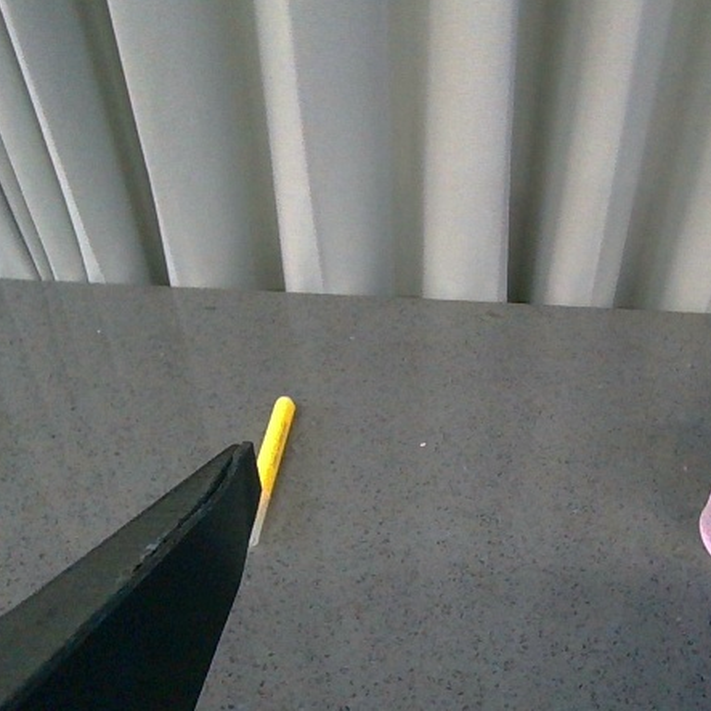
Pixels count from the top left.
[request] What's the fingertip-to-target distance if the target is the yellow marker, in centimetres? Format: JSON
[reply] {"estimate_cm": 37.5}
